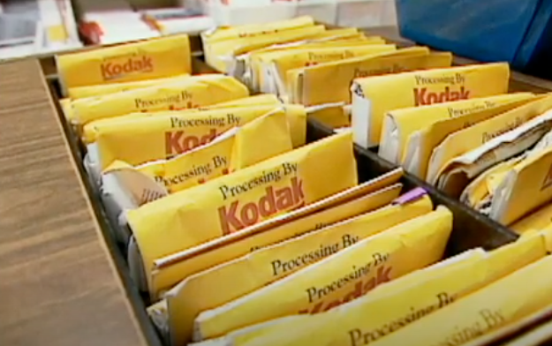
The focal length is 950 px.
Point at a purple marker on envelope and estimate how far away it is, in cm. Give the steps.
Pixel: (410, 196)
Endpoints: (391, 203), (426, 191)
Size in the image = √((426 - 391)² + (203 - 191)²) = 37 px
True size ≈ 2.4 cm
Distance = focal length · true size / size in the image = 950 · 2.4 / 37 = 61.6 cm
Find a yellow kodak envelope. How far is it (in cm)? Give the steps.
Pixel: (257, 258)
Endpoints: (170, 313), (427, 199)
Size in the image = √((427 - 170)² + (313 - 199)²) = 281 px
True size ≈ 15.9 cm
Distance = focal length · true size / size in the image = 950 · 15.9 / 281 = 53.8 cm
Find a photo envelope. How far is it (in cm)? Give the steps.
Pixel: (335, 268)
Endpoints: (195, 334), (451, 228)
Size in the image = √((451 - 195)² + (334 - 228)²) = 277 px
True size ≈ 16.1 cm
Distance = focal length · true size / size in the image = 950 · 16.1 / 277 = 55.2 cm
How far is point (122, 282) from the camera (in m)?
0.541
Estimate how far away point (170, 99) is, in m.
0.832
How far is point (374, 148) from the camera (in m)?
0.755
